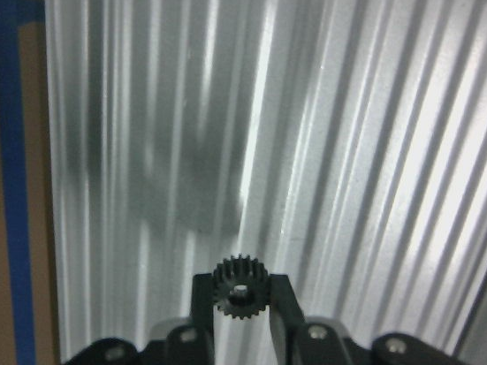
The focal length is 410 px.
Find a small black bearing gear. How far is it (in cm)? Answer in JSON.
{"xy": [240, 278], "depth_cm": 14.6}
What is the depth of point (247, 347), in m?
0.199
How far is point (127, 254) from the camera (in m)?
0.182
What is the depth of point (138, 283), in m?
0.187
